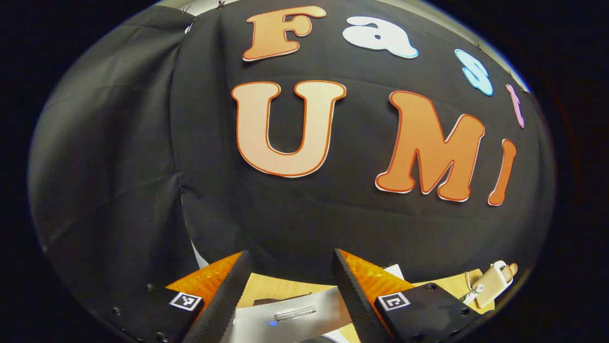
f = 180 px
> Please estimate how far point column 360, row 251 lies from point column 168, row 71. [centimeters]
~105.1 cm
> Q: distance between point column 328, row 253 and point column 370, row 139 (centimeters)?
~44.2 cm
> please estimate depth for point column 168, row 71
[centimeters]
~42.1 cm
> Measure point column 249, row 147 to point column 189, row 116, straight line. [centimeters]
~27.8 cm
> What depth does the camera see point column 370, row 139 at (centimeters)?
~43.5 cm
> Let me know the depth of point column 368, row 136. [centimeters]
~43.4 cm
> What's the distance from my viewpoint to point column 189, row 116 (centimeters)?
~50.4 cm
